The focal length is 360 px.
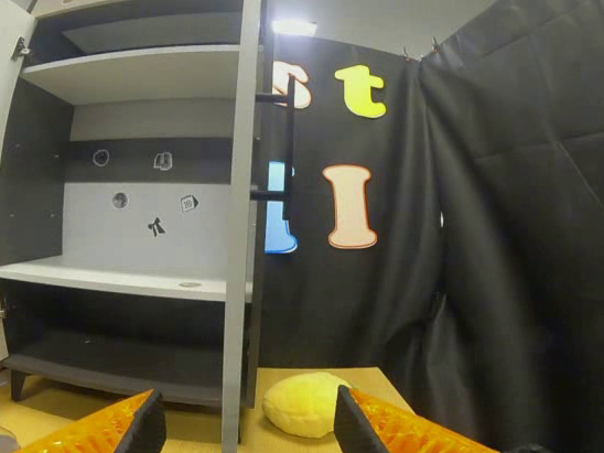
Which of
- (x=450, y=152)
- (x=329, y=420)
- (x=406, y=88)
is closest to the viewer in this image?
(x=329, y=420)

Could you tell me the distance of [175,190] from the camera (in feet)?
2.583

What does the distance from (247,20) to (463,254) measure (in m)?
1.021

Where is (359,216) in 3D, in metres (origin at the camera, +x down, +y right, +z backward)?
(-0.039, 0.198, -1.186)

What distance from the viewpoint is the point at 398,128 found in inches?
50.03

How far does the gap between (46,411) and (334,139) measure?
1.220 m

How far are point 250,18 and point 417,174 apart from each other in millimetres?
1045

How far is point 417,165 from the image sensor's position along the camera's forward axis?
1.229 metres

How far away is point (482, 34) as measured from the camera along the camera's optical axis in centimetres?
91.9

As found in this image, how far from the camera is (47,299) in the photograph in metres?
0.628

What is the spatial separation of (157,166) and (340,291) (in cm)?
73.6

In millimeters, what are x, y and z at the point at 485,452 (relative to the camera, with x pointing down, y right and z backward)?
(84, 68, -85)

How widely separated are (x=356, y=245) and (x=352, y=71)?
2.550 feet

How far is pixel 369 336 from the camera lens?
1180 mm

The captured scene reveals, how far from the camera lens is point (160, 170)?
2.561 feet

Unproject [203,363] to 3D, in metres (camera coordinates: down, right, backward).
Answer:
(0.288, -0.176, -0.587)

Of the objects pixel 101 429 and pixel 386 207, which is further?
pixel 386 207

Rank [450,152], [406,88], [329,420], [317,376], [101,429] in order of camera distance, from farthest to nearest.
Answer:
[406,88] > [450,152] > [317,376] > [329,420] > [101,429]

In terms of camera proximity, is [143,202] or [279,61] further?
[279,61]

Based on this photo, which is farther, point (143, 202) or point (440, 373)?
point (440, 373)

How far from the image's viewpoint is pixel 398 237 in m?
1.196

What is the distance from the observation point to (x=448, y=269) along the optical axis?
1152mm

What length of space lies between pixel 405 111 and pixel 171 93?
91.7 cm
